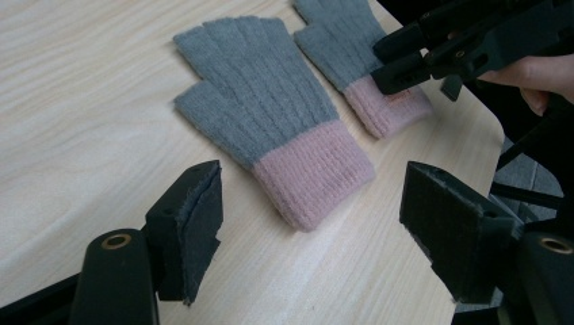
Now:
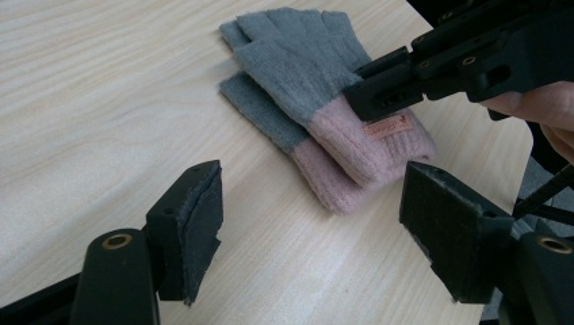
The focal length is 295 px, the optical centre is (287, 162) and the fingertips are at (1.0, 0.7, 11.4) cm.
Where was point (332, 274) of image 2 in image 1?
[297, 292]
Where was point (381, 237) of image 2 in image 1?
[348, 250]
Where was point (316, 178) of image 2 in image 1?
[277, 194]
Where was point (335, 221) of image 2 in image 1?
[298, 237]
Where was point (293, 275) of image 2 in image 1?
[256, 297]
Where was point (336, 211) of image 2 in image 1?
[299, 228]
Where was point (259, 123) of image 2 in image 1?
[217, 140]
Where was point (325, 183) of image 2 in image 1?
[286, 199]
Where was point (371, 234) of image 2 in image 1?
[338, 248]
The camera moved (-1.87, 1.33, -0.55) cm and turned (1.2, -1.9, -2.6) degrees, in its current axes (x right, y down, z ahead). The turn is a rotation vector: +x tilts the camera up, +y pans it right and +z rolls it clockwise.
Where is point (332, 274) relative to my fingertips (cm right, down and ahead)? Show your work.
Same point in image 1: (297, 292)
Lens distortion: small
Without the rotation = (297, 292) rotated by (-1.2, 1.9, 2.6) degrees = (301, 300)
Shift in x = 301 - 332 = -31 px
Pixels from centre = 301 - 287 = 14 px
Depth = (focal length × move right - pixels from centre × move ahead) / shift = (295 × (-1.87) - 14 × (-0.55)) / (-31) = (-551.65 - (-7.7)) / (-31) = -543.95 / (-31) = 17.5 cm
Right of the camera = (x - centre x) × depth / focal length = (332 - 287) × 17.5 / 295 = 2.7 cm
Down from the camera = (y - centre y) × depth / focal length = (274 - 162) × 17.5 / 295 = 6.6 cm
Offset = (right, down, depth) - fingertips = (2.7, 6.6, 17.5) - (1.0, 0.7, 11.4) = (1.7, 5.9, 6.1) cm
Is that point where the fingertips would close? no
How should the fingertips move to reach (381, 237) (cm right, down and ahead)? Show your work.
Same point in image 1: (348, 250)
Lens distortion: small
Without the rotation = (348, 250) rotated by (-1.2, 1.9, 2.6) degrees = (354, 260)
Shift in x = 354 - 381 = -27 px
Pixels from centre = 354 - 287 = 67 px
Depth = (focal length × move right - pixels from centre × move ahead) / shift = (295 × (-1.87) - 67 × (-0.55)) / (-27) = (-551.65 - (-36.85)) / (-27) = -514.8 / (-27) = 19.1 cm
Right of the camera = (x - centre x) × depth / focal length = (381 - 287) × 19.1 / 295 = 6.1 cm
Down from the camera = (y - centre y) × depth / focal length = (237 - 162) × 19.1 / 295 = 4.9 cm
Offset = (right, down, depth) - fingertips = (6.1, 4.9, 19.1) - (1.0, 0.7, 11.4) = (5.1, 4.2, 7.7) cm
Is that point where the fingertips would close? no
